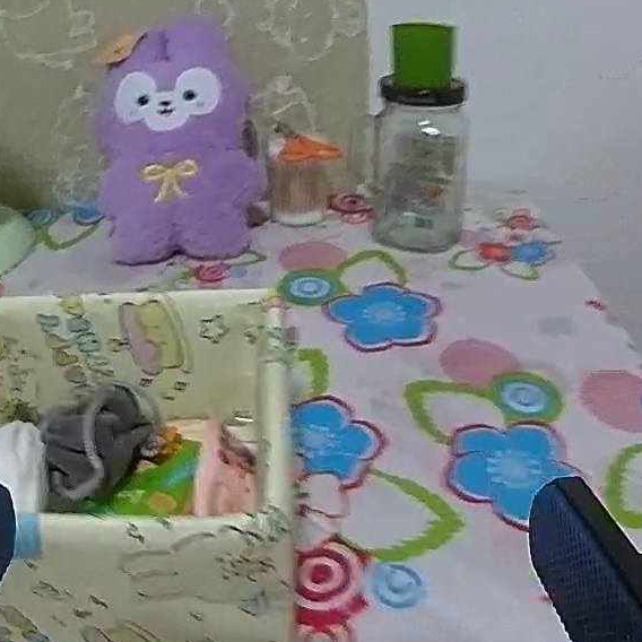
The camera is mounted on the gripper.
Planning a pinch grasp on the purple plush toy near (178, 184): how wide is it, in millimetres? 124 millimetres.
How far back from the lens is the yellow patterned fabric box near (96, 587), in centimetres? 22.6 centimetres.
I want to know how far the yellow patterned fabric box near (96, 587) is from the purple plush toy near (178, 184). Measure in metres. 0.385 metres.
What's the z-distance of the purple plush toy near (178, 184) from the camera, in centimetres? 56.0 centimetres.
